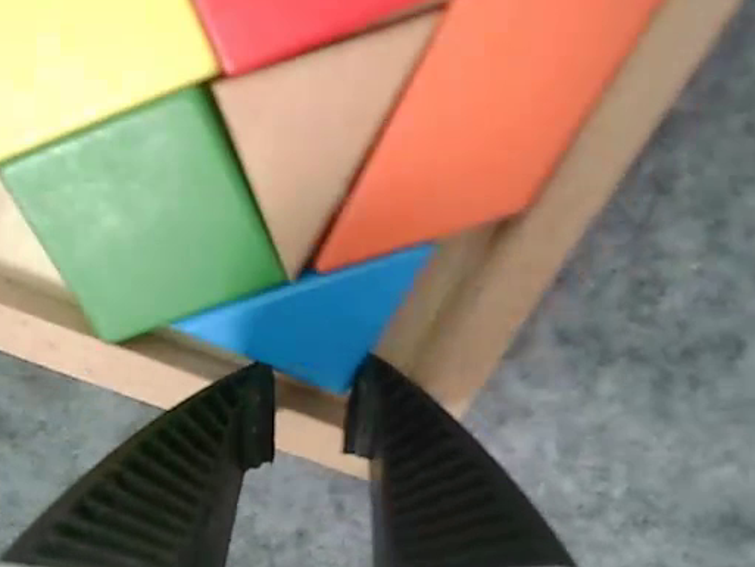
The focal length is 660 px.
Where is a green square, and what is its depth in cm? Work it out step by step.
Location: (144, 209)
Opposite edges: (50, 260), (246, 180)
Size in the image = √((246 - 50)² + (260 - 180)²) = 212 px
True size ≈ 3.7 cm
Distance from the camera = focal length × true size / size in the image = 660 × 3.7 / 212 = 11.5 cm
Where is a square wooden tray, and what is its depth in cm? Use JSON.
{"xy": [540, 254], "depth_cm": 11.3}
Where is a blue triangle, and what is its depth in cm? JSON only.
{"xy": [306, 314], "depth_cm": 12.0}
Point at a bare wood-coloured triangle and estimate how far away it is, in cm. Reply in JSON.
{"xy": [312, 136], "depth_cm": 10.5}
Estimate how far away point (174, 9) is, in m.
0.097
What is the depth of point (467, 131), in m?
0.103
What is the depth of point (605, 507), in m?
0.139
